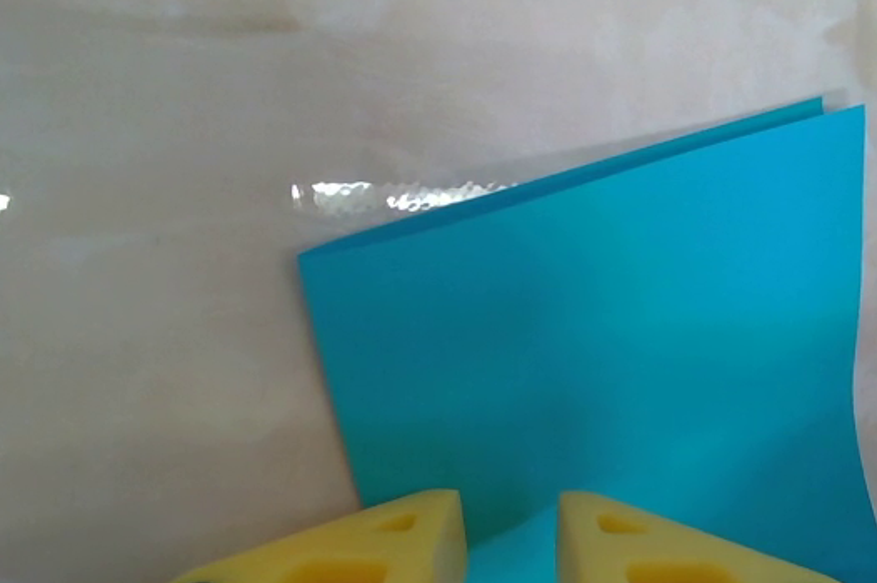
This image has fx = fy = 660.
Along the approach axis only, how far from the fingertips to the blue paper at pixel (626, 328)?

Looks like 1.7 cm.

Relative to my gripper, is the blue paper on the left or the right?

Should be right.

Tool frame: the blue paper's up/down offset from the tool axis?

The blue paper is 2.2 cm up.

